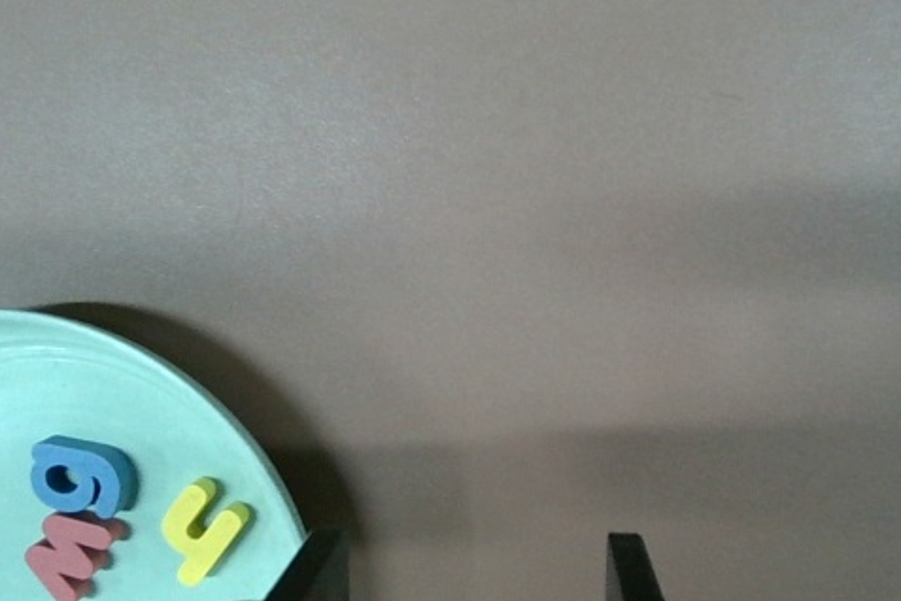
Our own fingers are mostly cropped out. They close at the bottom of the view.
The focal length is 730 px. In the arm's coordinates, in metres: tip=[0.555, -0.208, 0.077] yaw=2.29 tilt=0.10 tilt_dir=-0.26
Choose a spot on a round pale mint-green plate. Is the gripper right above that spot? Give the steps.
Round pale mint-green plate: pixel (6, 380)
Spot straight below the gripper: (511, 461)
Gap right in the picture ≈ -0.175 m
Gap up in the picture ≈ 0.030 m
Picture right, in the arm's axes = (cos(yaw), sin(yaw)) = (cos(2.29), sin(2.29)) = (-0.659, 0.752)
Picture up, in the arm's axes = (-sin(yaw), cos(yaw)) = (-0.752, -0.659)
Move = gap right · picture right + gap up · picture up = -0.175 · (-0.659, 0.752) + 0.030 · (-0.752, -0.659) = (0.093, -0.151) m
Goal = tip + move = (0.555, -0.208) + (0.093, -0.151) = (0.648, -0.359) m
Distance to move = √(0.093² + (-0.151)²) = 0.177 m
Lined up (within 0.02 m)? 0.177 ≥ 0.02, so no
